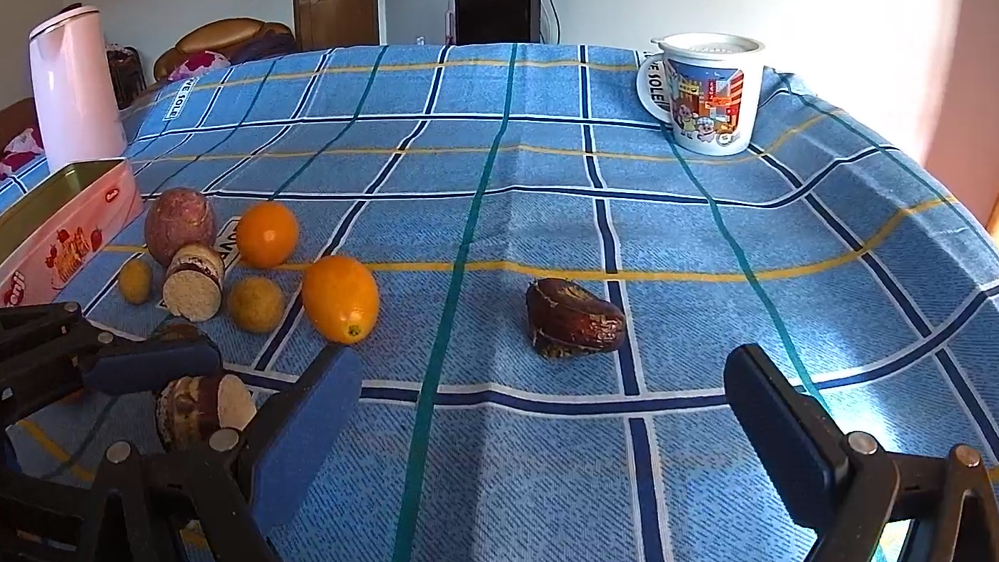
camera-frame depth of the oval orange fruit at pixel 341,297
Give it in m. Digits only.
0.160
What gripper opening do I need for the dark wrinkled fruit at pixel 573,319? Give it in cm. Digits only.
3.7
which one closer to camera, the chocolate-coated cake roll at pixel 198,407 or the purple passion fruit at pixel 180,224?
chocolate-coated cake roll
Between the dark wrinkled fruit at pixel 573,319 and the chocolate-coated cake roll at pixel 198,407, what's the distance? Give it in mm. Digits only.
137
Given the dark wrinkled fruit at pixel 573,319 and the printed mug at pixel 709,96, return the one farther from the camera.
printed mug
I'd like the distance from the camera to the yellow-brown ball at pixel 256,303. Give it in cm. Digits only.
16.1
